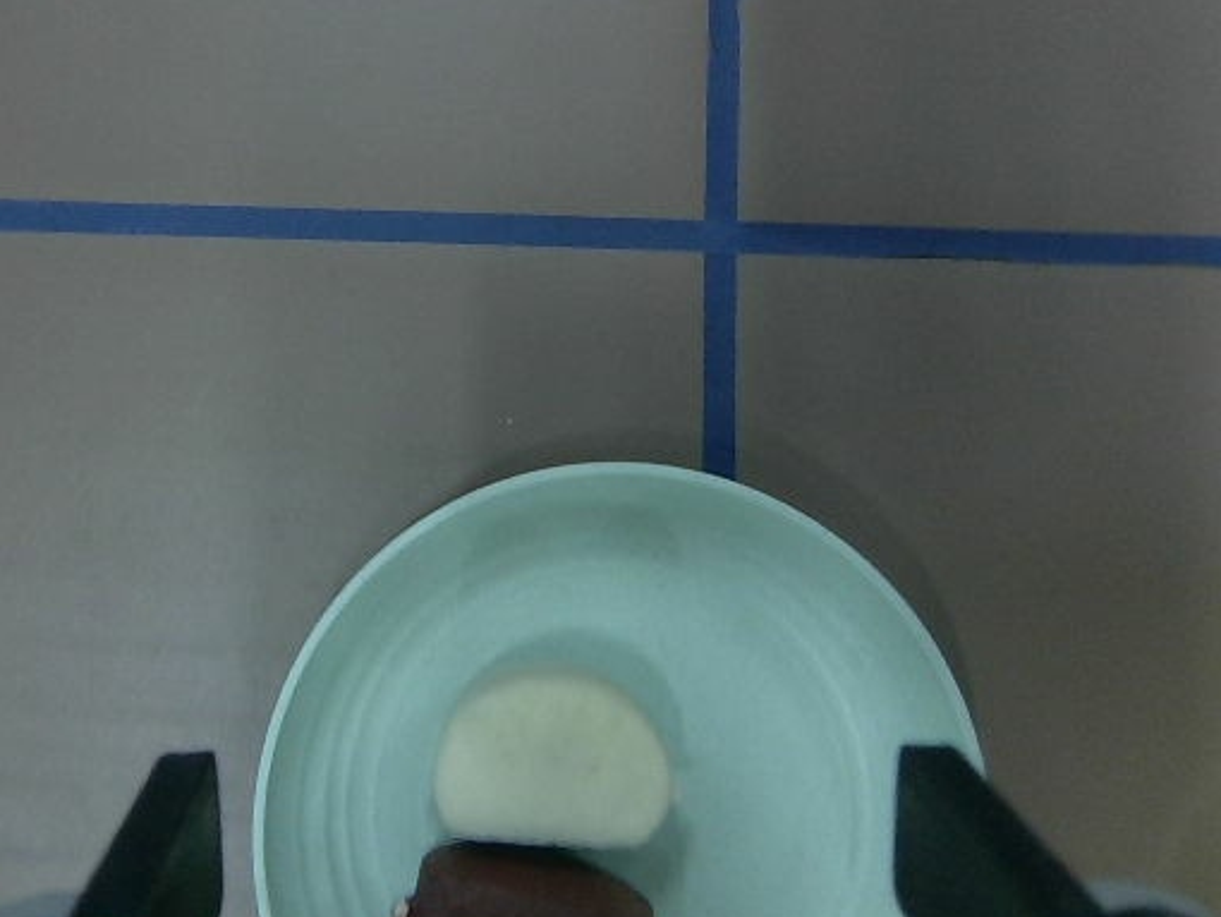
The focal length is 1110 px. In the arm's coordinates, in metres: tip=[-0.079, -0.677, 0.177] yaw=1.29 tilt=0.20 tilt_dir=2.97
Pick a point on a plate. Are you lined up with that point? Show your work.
Plate: at (784, 673)
Going straight down, the gripper lands at: (519, 621)
Gap right in the image: about 0.077 m
Gap up in the image: about -0.015 m
Image right, in the arm's axes = (cos(yaw), sin(yaw)) = (cos(1.29), sin(1.29)) = (0.277, 0.961)
Image up, in the arm's axes = (-sin(yaw), cos(yaw)) = (-0.961, 0.277)
Move = gap right * image right + gap up * image up = 0.077 * (0.277, 0.961) + (-0.015) * (-0.961, 0.277) = (0.036, 0.070) m
Target = tip + move = (-0.079, -0.677) + (0.036, 0.070) = (-0.043, -0.607) m
Distance to move = sqrt(0.036^2 + 0.070^2) = 0.079 m
Lined up (within 0.02 m)? 0.079 >= 0.02, so no
